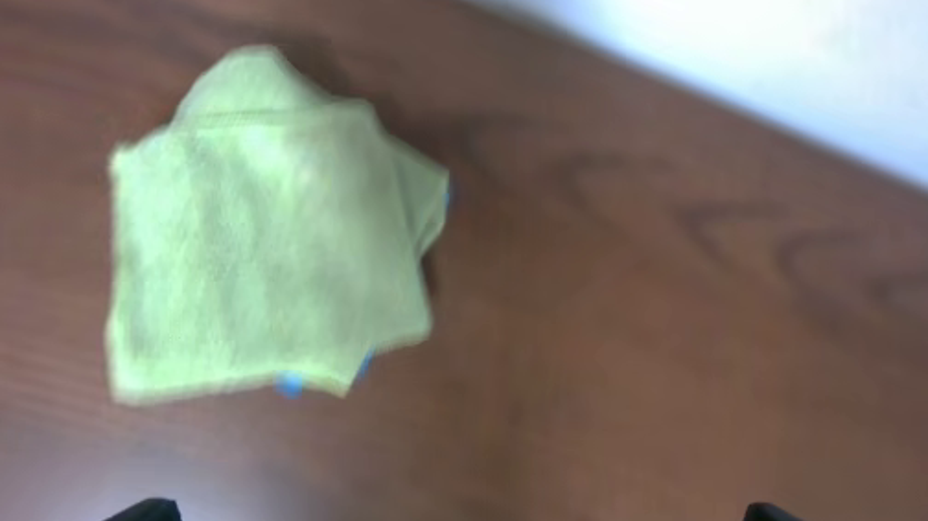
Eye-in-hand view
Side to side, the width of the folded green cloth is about eighteen centimetres.
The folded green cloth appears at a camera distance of thirty-one centimetres.
